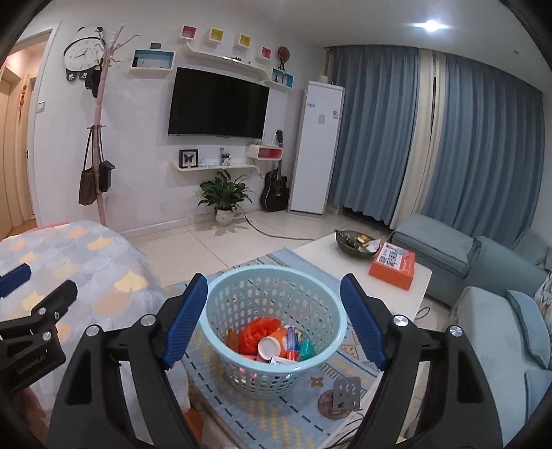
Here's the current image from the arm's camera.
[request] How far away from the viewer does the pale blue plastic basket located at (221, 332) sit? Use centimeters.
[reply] 41.5 centimeters
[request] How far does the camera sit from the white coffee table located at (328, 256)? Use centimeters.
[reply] 105.1 centimeters
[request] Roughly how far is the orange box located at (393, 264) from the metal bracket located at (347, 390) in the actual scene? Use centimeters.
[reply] 71.4 centimeters
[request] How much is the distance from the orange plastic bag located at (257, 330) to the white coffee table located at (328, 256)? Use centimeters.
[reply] 69.0 centimeters
